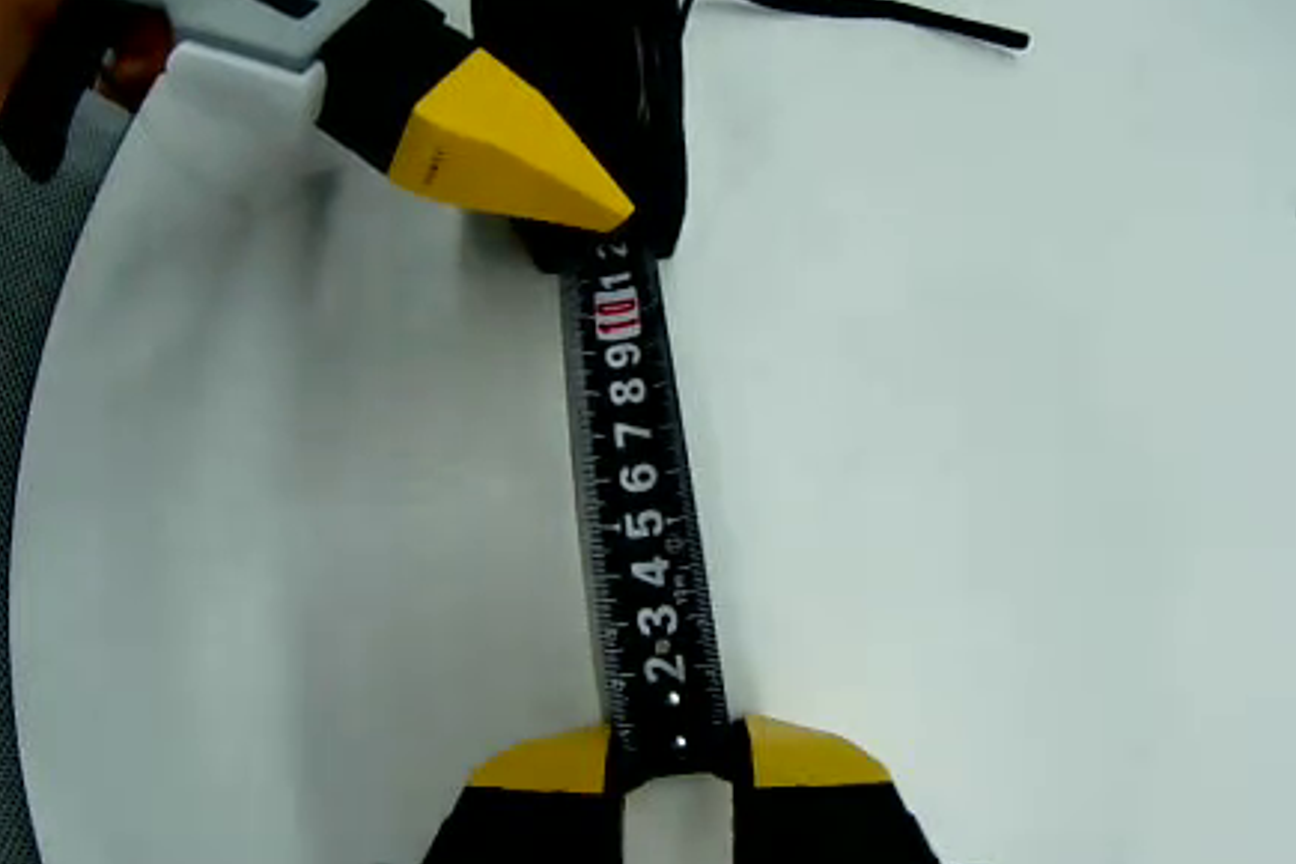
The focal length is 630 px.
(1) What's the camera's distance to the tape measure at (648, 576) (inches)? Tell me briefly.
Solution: It's 4.9 inches away.
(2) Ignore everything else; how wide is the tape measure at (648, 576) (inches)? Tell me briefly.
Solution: I'd put it at 0.9 inches.
